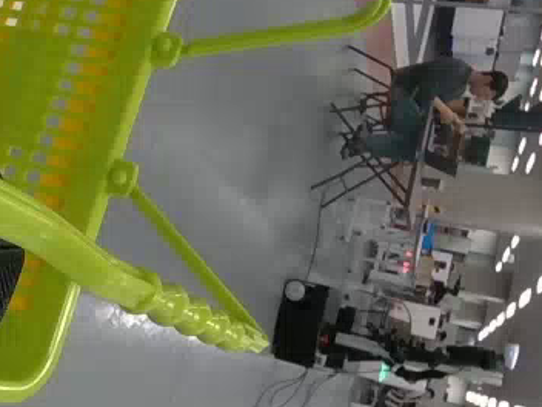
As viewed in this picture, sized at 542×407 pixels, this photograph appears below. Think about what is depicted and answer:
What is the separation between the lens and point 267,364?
429.9 cm

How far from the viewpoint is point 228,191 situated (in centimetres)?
304.9

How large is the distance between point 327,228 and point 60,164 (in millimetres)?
4986

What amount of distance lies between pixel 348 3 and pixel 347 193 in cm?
160.7

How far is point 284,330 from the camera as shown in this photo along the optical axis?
4242 millimetres

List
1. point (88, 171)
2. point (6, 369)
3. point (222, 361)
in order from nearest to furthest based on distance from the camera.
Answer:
point (6, 369)
point (88, 171)
point (222, 361)

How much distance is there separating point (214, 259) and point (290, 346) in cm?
144.3

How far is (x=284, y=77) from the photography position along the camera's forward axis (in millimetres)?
3579

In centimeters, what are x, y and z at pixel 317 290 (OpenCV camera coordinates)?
(32.4, 61.8, 428.3)

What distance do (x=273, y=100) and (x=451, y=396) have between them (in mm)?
8321

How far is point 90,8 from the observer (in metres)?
0.380

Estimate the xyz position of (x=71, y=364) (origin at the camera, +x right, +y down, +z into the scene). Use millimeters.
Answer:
(-668, 541, 1959)

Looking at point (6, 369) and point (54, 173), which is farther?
point (54, 173)

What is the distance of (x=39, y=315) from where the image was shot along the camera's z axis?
326 millimetres

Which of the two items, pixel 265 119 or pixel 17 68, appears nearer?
pixel 17 68

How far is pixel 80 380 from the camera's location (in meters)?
2.026

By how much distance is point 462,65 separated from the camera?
4.576 meters
